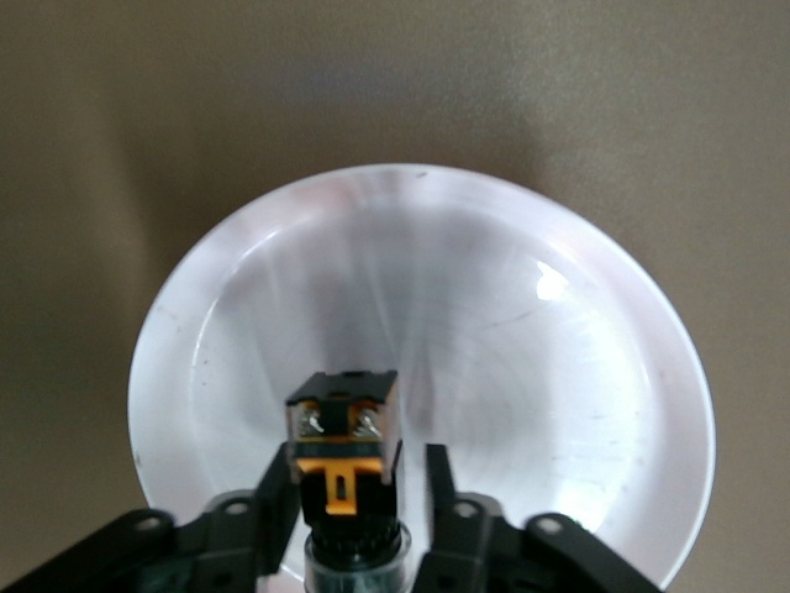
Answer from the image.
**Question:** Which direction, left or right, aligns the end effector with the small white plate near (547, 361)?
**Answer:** right

